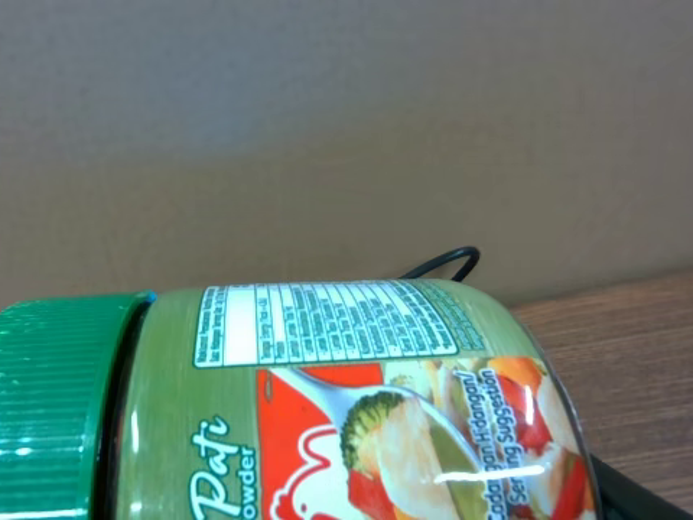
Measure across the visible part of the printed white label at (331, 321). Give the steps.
Actual span ~ 3.9 cm
Endpoints: (198, 327), (439, 317)
Apparent span = sqrt((439 - 198)**2 + (327 - 317)**2) = 241 px
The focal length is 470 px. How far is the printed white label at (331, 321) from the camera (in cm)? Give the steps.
Distance from the camera = focal length * actual span / apparent span = 470 * 3.9 / 241 = 7.6 cm
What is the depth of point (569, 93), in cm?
23.1
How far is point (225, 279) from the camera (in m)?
0.262
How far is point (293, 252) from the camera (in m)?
0.258
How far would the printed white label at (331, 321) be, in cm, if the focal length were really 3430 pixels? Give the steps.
Distance from the camera = focal length * actual span / apparent span = 3430 * 3.9 / 241 = 55.5 cm
